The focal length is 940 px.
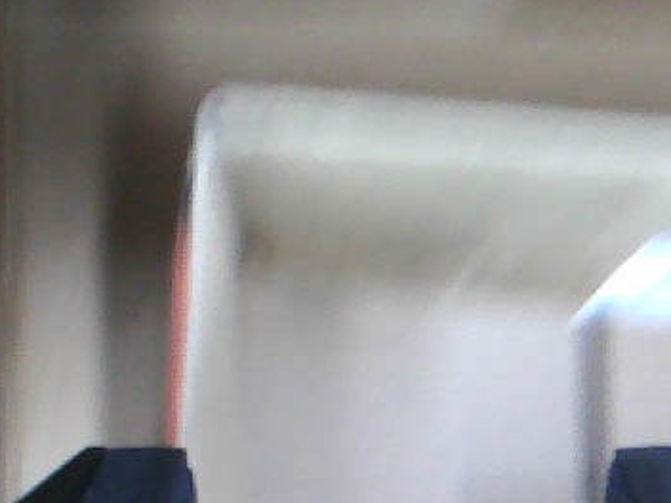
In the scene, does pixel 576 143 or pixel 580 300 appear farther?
pixel 580 300

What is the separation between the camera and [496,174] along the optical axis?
0.545 ft

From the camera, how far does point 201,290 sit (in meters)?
0.150

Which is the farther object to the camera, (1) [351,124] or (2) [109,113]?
(2) [109,113]

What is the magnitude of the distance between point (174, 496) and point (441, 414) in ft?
0.631

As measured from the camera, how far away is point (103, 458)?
0.102 m

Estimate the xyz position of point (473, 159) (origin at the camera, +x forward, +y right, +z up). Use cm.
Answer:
(16.0, 2.4, 1.6)

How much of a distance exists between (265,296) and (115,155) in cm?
5.9

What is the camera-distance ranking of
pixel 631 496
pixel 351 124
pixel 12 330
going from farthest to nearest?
pixel 12 330
pixel 351 124
pixel 631 496

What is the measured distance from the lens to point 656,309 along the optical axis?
0.872ft

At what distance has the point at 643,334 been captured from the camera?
0.949ft

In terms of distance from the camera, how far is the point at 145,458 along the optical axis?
10.1cm

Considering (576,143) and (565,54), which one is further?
(565,54)

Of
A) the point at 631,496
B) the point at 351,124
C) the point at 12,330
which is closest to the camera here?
the point at 631,496

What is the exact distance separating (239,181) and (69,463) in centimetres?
7.8

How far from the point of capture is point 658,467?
0.097 m

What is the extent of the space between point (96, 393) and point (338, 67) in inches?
4.68

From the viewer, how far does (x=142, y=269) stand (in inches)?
10.68

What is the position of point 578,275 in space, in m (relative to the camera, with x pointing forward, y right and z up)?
(0.240, 0.063, -0.006)

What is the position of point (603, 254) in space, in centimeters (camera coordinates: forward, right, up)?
(21.7, 6.2, -0.1)

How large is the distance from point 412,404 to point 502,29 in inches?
4.75

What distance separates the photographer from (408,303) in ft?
0.933

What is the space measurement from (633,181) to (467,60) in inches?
5.30
